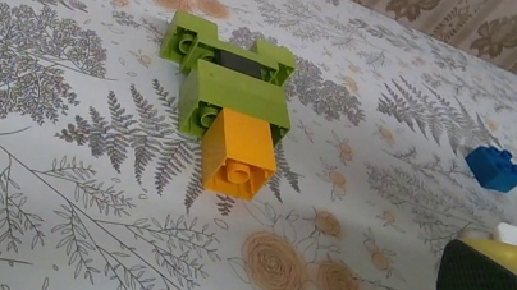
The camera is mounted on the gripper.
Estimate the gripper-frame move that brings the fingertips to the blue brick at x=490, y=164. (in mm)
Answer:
right 254 / down 172 / forward 276
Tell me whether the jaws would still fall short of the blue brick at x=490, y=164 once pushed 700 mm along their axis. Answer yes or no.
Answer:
no
